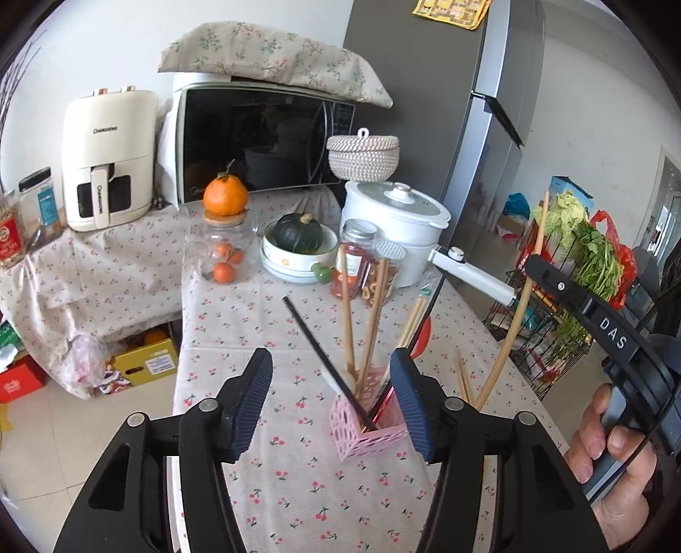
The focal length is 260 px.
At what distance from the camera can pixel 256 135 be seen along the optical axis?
482mm

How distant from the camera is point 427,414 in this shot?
71 mm

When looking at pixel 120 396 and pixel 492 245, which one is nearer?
pixel 120 396

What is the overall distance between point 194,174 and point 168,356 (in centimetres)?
44.6

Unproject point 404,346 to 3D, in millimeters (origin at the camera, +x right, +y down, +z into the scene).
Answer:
(74, 61, 255)

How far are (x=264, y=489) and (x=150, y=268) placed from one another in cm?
51.3

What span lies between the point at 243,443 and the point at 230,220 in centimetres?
42.1

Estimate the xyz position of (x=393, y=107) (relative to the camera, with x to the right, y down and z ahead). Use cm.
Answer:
(19.7, -58.2, 68.6)

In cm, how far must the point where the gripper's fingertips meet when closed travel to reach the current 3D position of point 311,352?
27.3

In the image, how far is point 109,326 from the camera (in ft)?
1.380

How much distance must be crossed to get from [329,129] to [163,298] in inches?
23.38

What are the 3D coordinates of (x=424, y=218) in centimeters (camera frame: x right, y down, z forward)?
(17.0, -12.7, 45.2)

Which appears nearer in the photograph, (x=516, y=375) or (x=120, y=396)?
(x=516, y=375)

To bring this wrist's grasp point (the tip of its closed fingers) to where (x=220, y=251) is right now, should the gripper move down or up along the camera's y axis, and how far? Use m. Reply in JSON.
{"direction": "up", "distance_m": 0.101}

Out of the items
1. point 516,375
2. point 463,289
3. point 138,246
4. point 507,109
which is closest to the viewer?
point 516,375

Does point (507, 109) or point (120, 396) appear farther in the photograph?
point (507, 109)

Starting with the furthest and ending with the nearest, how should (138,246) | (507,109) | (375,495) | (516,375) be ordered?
(507,109), (138,246), (516,375), (375,495)

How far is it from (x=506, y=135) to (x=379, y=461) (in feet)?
3.420

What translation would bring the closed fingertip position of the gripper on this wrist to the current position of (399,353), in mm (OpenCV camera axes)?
(30, -5, -20)

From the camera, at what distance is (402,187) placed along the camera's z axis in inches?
20.12

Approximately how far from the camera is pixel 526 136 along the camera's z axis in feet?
3.053

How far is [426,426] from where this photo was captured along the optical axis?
0.221ft

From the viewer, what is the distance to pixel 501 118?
57.2 centimetres

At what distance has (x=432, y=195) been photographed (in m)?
0.718

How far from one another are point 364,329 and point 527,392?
354 millimetres

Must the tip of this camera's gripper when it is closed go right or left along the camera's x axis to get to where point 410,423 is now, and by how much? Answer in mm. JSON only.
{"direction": "right", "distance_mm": 28}

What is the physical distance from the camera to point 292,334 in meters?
0.414
